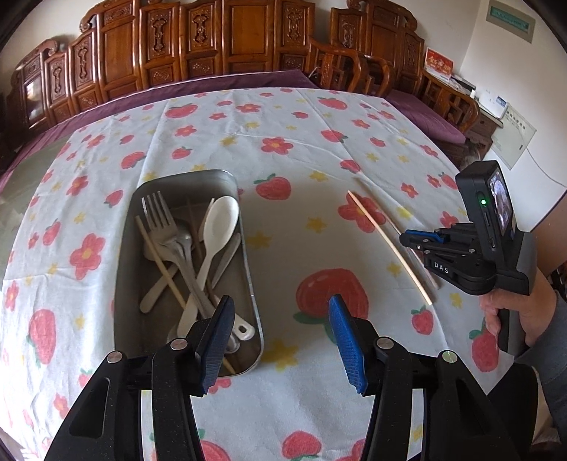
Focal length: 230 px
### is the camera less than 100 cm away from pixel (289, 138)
Yes

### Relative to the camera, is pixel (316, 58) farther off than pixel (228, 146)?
Yes

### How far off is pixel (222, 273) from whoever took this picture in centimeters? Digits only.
23.0

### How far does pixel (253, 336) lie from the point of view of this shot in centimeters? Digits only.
18.0

